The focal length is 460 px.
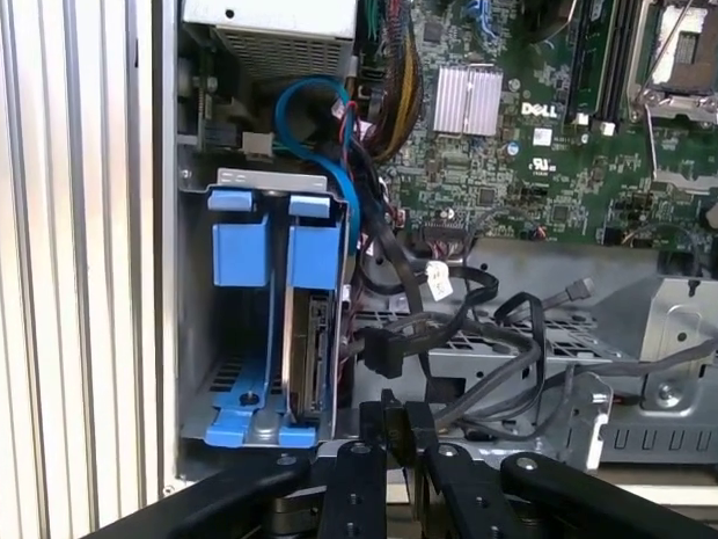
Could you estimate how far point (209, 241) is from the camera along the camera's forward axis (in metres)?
0.222

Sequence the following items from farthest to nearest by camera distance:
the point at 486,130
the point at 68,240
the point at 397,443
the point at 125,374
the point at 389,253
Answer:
the point at 125,374 → the point at 68,240 → the point at 486,130 → the point at 389,253 → the point at 397,443

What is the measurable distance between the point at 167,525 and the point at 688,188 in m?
0.352

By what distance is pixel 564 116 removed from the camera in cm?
32.4

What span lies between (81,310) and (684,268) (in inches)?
18.56

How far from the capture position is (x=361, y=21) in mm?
276

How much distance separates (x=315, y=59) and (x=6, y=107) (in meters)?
0.250

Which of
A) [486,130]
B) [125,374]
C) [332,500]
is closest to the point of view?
[332,500]

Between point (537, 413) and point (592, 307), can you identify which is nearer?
point (537, 413)

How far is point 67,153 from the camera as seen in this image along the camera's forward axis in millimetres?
322

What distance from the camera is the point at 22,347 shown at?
34.5 cm

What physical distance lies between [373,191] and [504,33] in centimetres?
15.9

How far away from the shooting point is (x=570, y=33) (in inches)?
12.30

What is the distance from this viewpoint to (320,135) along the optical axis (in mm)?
286

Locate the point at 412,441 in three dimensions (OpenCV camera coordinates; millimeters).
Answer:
(15, 48, 127)

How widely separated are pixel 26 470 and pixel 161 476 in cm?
25.9

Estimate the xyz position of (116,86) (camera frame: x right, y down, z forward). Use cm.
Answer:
(-16.9, -12.7, 31.7)

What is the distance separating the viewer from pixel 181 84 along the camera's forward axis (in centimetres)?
17.8

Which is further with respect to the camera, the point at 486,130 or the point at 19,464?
the point at 19,464

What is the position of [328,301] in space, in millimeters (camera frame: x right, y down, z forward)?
(-14, 14, 202)

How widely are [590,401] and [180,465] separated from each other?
19.2cm

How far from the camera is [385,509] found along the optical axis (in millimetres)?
88

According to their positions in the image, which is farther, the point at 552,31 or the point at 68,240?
the point at 68,240
